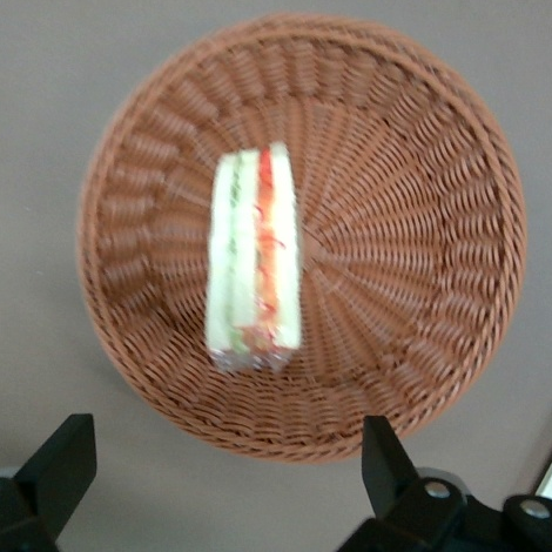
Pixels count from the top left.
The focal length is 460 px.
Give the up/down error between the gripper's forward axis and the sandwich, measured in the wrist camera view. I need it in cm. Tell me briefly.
4.8 cm up relative to the gripper axis.
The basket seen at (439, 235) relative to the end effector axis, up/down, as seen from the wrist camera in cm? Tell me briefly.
5.3 cm up relative to the gripper axis.
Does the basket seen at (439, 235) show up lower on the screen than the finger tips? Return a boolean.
False.
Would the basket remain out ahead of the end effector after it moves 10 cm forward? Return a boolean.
true
